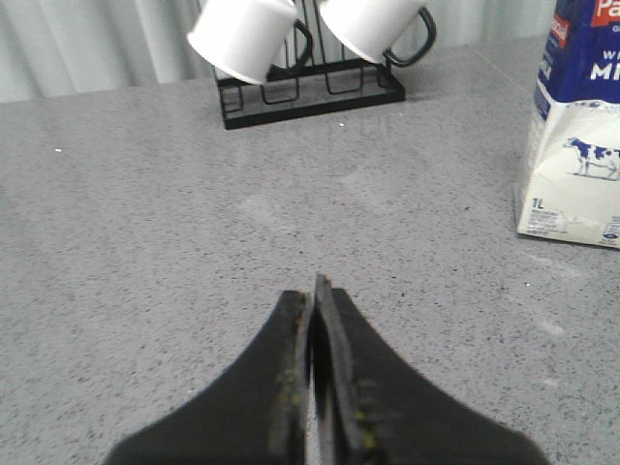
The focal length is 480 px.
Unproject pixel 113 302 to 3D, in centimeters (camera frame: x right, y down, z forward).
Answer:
(-14.4, 6.6, 35.2)

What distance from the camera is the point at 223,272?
14.49 inches

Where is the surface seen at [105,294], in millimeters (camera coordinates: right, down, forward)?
(-154, 61, 360)

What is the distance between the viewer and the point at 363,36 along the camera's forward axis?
1.672 feet

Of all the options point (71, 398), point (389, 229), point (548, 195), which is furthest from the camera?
point (389, 229)

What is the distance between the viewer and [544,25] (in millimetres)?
747

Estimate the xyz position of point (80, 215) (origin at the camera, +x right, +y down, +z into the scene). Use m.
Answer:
(-0.213, 0.002, 0.445)

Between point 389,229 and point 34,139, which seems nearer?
point 389,229

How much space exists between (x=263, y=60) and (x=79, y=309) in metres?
0.30

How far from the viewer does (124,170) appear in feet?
1.66

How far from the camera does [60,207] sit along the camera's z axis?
0.46 metres

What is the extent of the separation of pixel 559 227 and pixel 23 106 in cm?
67.3

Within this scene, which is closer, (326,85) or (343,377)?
(343,377)

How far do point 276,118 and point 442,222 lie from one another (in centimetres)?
25.7

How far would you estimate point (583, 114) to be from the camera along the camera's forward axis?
301 mm

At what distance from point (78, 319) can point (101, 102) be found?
0.40 m

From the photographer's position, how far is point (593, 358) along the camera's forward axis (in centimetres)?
28.4

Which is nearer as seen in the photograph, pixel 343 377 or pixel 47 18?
pixel 343 377

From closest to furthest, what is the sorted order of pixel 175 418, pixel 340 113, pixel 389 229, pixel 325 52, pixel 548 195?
pixel 175 418 → pixel 548 195 → pixel 389 229 → pixel 340 113 → pixel 325 52

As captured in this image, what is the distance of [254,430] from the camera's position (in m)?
0.06

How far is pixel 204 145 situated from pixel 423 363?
0.35 meters

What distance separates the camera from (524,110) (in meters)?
0.54

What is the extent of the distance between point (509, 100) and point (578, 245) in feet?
0.87
